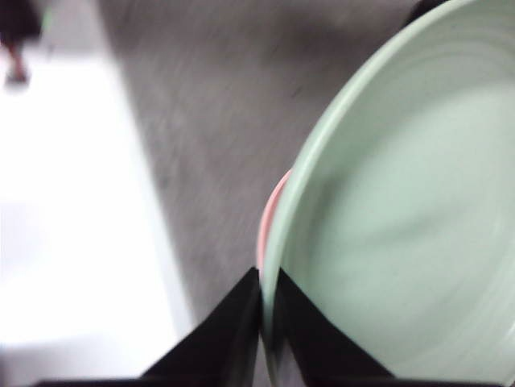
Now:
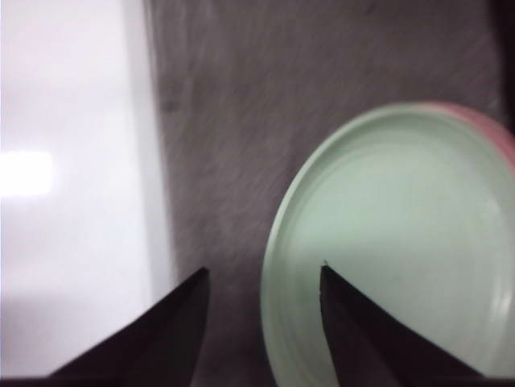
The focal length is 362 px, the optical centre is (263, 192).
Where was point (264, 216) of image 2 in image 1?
[251, 247]
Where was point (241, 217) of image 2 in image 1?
[232, 251]
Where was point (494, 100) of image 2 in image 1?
hidden
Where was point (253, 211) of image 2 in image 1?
[242, 244]
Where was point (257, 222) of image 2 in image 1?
[246, 252]
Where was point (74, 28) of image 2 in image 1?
[92, 147]
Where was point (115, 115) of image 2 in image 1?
[127, 196]
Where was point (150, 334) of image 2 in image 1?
on the gripper
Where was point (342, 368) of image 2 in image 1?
on the gripper
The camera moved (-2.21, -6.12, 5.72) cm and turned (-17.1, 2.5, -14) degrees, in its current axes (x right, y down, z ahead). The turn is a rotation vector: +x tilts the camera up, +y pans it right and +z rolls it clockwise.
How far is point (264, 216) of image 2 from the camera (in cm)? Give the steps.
In image 1: (251, 247)
Lens distortion: small
Without the rotation = (251, 247) rotated by (17.1, -2.5, 14) degrees = (235, 133)
Disparity in y = 133 - 216 = -83 px
Pixels from centre = 133 - 192 = -59 px
Depth = (focal length * move down - pixels from centre * move ahead) / disparity = (362 * (-6.12) - (-59) * 5.72) / (-83) = (-2215.44 - (-337.48)) / (-83) = -1877.96 / (-83) = 22.6 cm
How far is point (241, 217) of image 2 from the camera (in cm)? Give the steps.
In image 1: (232, 251)
Lens distortion: small
Without the rotation = (232, 251) rotated by (17.1, -2.5, 14) degrees = (216, 132)
Disparity in y = 132 - 217 = -85 px
Pixels from centre = 132 - 192 = -60 px
Depth = (focal length * move down - pixels from centre * move ahead) / disparity = (362 * (-6.12) - (-60) * 5.72) / (-85) = (-2215.44 - (-343.2)) / (-85) = -1872.24 / (-85) = 22.0 cm
